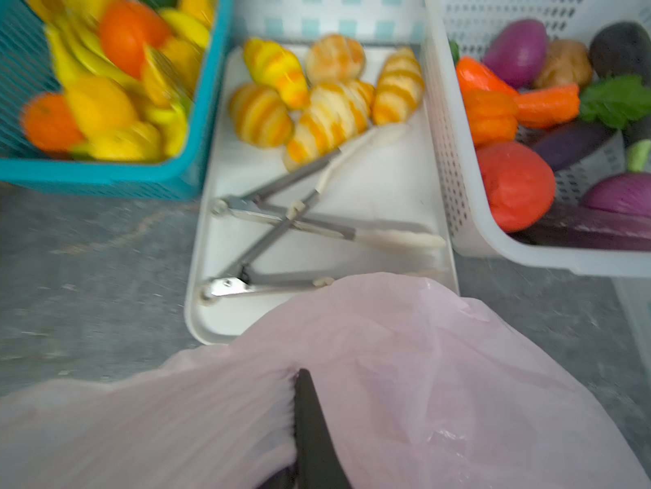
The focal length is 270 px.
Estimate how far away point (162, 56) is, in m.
0.244
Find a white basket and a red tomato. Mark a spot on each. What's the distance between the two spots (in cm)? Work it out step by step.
White basket: at (379, 21), depth ~ 43.6 cm
Red tomato: at (519, 182), depth ~ 22.5 cm
Difference in the image plane ~ 28.2 cm
Depth difference = 43.6 - 22.5 = 21.1 cm
Total distance = sqrt(difference in the image plane**2 + depth difference**2) = sqrt(28.2**2 + 21.1**2) = 35.2 cm
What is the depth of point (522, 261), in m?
0.189
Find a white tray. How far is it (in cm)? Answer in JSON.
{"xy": [384, 190], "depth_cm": 32.1}
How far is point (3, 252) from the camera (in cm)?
30.3
